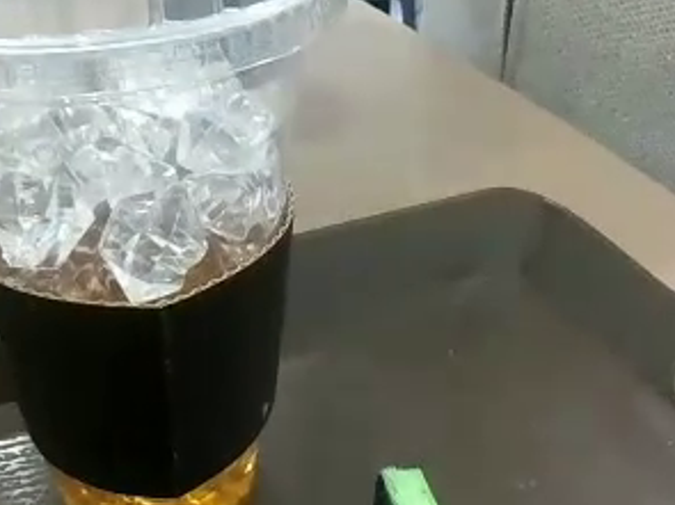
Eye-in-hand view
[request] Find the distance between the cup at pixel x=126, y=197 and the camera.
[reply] 0.138m
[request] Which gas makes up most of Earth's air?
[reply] Nitrogen makes up most of Earth's air.
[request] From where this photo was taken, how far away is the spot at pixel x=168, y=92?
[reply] 0.126m
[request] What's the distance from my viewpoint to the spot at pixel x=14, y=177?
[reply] 0.135m
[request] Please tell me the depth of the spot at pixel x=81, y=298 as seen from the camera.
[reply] 0.148m
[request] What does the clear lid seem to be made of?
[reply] It seems to be made of plastic.
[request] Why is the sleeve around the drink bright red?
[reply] The sleeve is actually black, not bright red.
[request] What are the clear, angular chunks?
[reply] Ice
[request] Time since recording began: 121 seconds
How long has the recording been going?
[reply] It has been going for 121 seconds.
